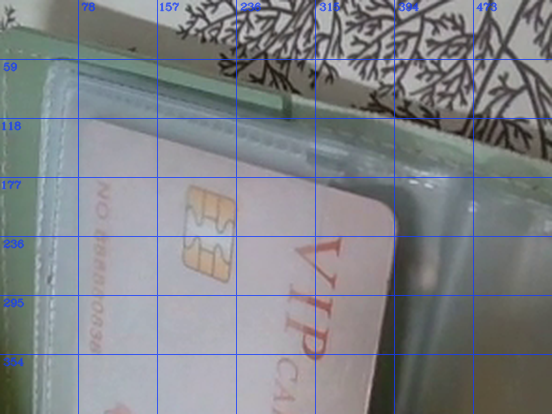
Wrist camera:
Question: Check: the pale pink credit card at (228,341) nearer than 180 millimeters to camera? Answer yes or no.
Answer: Yes

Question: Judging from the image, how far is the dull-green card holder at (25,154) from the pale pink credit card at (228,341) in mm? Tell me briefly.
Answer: Looks like 50 millimeters.

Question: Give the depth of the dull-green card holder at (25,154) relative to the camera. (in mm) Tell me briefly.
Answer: About 128 millimeters.

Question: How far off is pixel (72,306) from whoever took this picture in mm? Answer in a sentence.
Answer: Its depth is about 127 millimeters.

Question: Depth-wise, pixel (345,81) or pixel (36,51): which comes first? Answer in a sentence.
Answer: Pixel (345,81) is nearer.

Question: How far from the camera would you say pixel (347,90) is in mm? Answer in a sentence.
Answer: That's 94 millimeters.

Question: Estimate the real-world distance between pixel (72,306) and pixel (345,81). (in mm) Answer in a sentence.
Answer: I get 62 millimeters.

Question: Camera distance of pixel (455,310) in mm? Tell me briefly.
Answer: Approximately 84 millimeters.

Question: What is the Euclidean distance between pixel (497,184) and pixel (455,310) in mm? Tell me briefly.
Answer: Somewhere around 16 millimeters.

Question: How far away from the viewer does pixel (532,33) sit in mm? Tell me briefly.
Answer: Maybe 77 millimeters.

